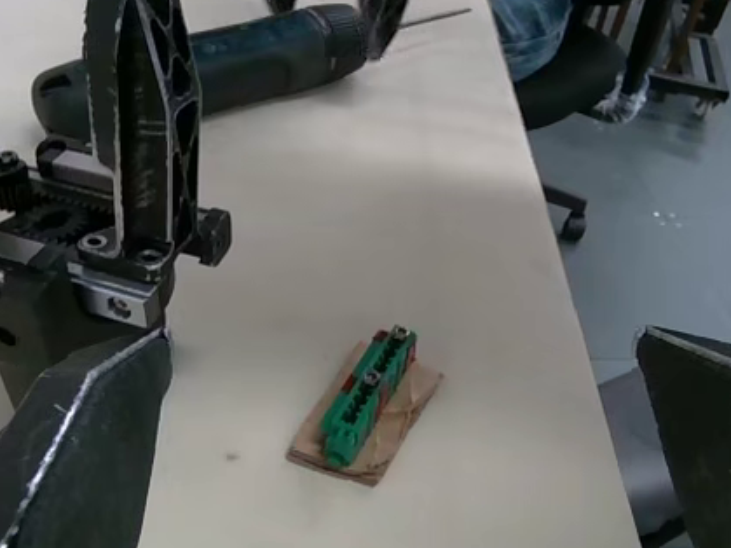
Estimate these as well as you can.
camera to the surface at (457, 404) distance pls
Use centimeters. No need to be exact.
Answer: 22 centimeters.
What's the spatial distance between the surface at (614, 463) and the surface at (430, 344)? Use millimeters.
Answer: 69 millimeters.
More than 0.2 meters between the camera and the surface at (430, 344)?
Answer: Yes.
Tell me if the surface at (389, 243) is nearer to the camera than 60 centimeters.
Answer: Yes.
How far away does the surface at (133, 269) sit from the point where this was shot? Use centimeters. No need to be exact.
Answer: 15 centimeters.
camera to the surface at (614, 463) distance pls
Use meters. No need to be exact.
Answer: 0.21 meters.
